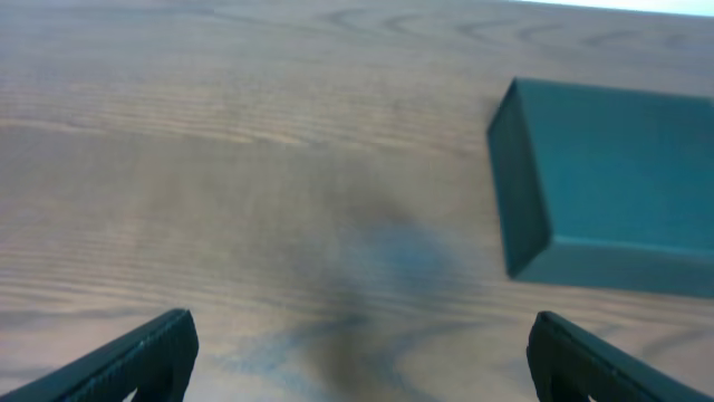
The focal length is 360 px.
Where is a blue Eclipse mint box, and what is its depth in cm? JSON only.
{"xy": [600, 150], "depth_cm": 30.1}
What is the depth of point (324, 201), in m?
0.355
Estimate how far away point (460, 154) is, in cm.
39.9
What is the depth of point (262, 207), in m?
0.347
